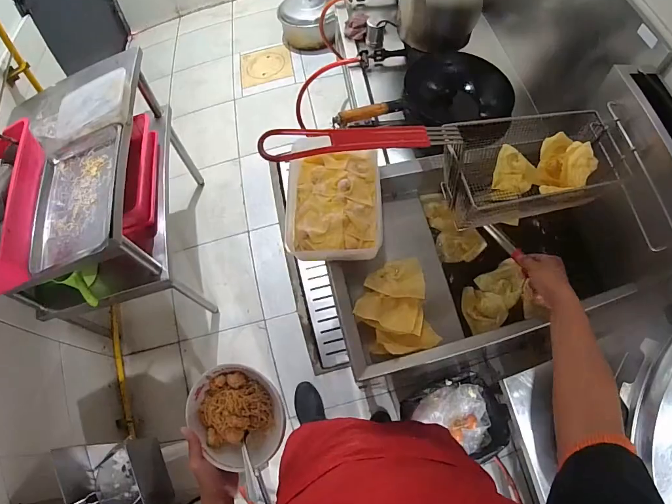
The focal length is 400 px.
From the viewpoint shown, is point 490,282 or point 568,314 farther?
point 490,282

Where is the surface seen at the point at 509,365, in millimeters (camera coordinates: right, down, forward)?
(685, 464, 1469)

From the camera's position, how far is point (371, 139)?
48.4 cm

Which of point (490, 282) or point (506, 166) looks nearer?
point (506, 166)

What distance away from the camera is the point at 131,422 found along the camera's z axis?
4.763 feet

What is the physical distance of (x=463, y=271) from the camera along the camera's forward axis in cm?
82.3

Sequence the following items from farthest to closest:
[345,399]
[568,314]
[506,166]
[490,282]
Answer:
[345,399] → [490,282] → [506,166] → [568,314]

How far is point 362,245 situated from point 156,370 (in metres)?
1.324

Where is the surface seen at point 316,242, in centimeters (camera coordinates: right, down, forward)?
(-3.4, -1.7, 69.6)

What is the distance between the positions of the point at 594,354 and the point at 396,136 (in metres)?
0.405

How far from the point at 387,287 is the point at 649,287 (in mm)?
562

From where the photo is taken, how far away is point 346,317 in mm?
699

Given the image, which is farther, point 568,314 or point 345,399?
point 345,399

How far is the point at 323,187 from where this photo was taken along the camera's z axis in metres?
0.734

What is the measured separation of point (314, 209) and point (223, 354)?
1.087 meters

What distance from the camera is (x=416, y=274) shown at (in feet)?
2.523

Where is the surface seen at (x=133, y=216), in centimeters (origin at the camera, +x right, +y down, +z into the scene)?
(-59.1, -10.0, 105.3)

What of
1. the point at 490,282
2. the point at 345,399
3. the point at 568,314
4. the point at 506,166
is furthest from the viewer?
the point at 345,399

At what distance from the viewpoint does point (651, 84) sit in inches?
21.51

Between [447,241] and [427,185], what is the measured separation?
15.4 cm

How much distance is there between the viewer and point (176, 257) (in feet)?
5.942

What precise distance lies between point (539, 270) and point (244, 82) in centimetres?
205.6

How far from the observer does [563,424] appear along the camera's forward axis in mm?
421
